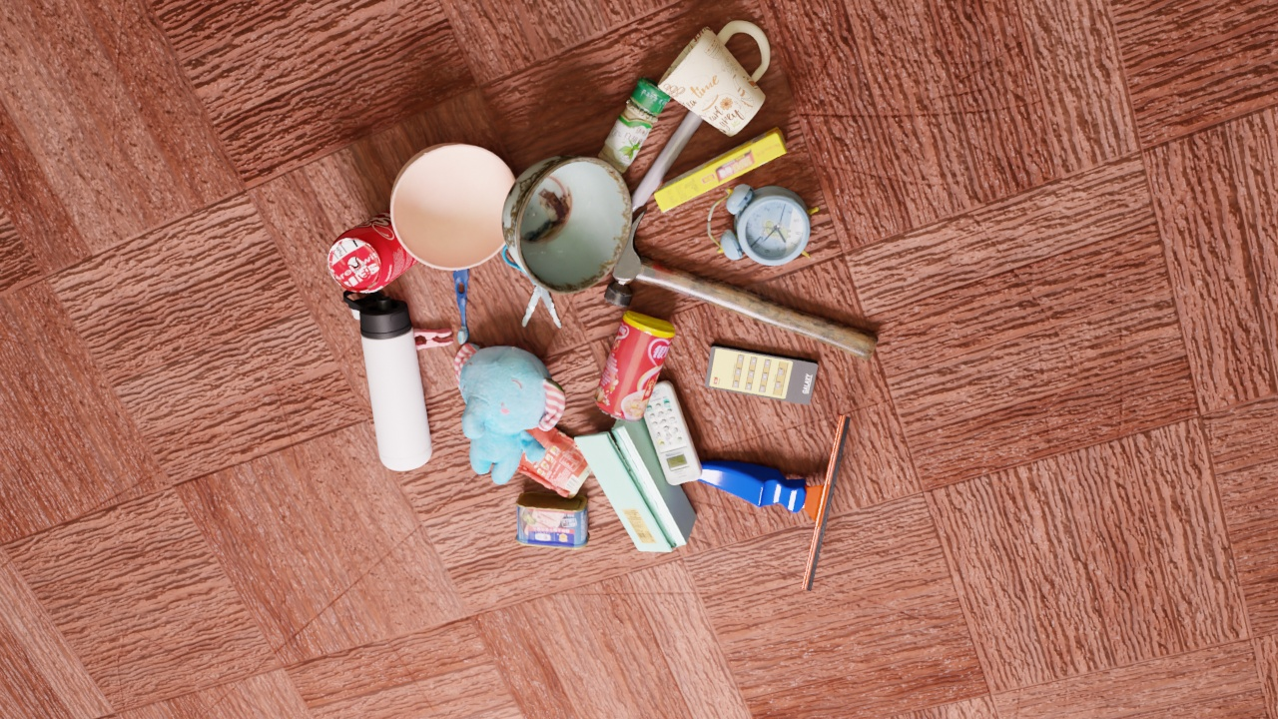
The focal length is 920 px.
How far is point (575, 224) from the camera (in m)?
1.007
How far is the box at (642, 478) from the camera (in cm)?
119.2
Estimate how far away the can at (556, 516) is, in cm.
123.5
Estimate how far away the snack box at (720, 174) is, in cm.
103.0
